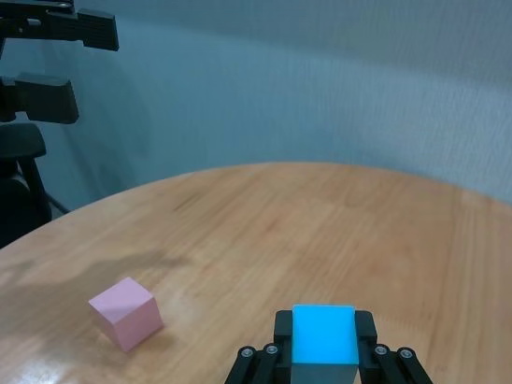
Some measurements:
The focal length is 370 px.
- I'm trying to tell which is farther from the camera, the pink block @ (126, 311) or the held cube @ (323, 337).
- The more distant is the pink block.
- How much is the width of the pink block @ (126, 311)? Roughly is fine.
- 4 cm or so.
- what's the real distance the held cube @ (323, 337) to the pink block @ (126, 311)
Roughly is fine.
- Around 14 cm.
